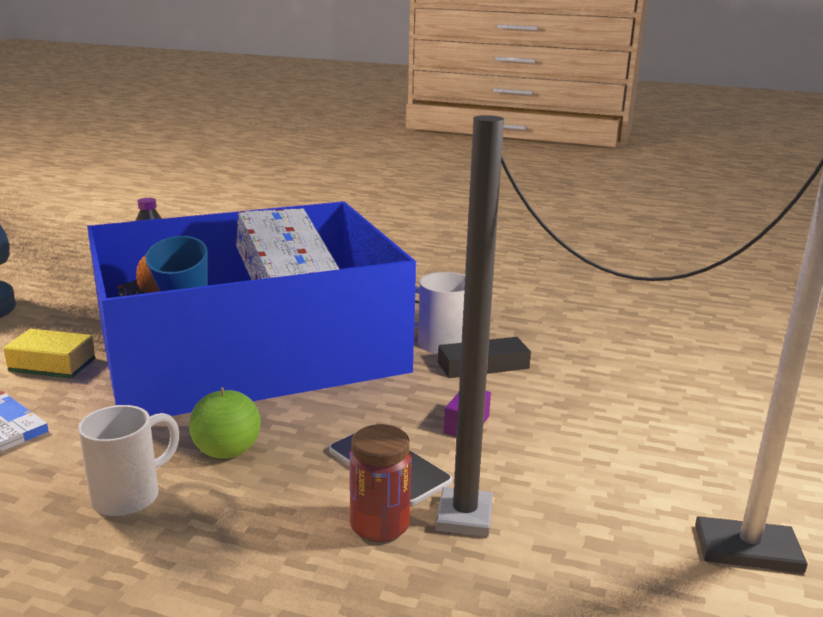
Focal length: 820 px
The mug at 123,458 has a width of 10.4 cm.
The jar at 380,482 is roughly 6.0 cm across.
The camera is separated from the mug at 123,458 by 84.3 cm.
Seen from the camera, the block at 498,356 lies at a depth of 117.1 cm.
